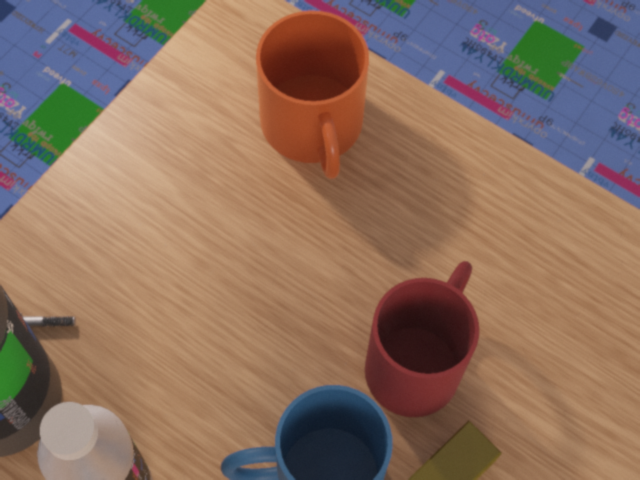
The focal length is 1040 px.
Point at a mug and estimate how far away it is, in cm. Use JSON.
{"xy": [312, 73], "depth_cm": 87.0}
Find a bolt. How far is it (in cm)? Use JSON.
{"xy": [50, 321], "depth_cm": 77.0}
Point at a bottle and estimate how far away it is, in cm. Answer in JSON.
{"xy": [88, 446], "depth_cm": 58.3}
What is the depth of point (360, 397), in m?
0.658
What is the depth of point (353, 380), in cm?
76.5
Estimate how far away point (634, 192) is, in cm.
163.7
